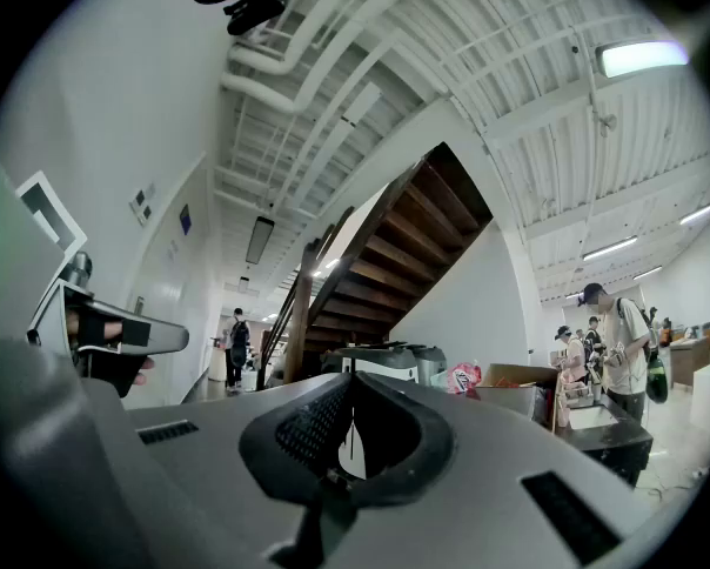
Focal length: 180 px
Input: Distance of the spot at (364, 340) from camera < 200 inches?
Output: Yes.
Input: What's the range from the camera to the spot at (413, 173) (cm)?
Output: 128.5 centimeters.
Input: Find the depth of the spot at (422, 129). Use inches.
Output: 38.9 inches.
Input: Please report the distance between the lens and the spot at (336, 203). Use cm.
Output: 176.4 centimeters.
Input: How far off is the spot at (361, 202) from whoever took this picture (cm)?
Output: 173.7 centimeters.
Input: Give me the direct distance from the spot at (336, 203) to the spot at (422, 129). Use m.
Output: 1.064 meters.
